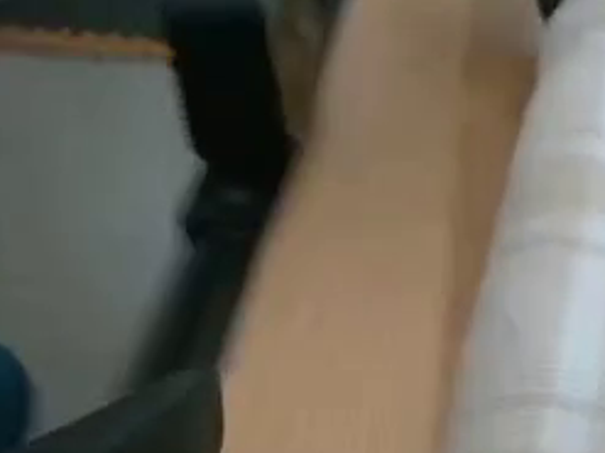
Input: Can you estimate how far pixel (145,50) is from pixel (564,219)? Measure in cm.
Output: 178.7
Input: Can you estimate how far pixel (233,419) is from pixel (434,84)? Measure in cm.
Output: 13.9
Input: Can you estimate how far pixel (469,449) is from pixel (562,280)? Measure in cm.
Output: 4.1
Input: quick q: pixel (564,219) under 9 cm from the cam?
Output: no
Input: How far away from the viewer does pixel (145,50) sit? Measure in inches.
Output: 73.6
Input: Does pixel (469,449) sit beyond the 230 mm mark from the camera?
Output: no
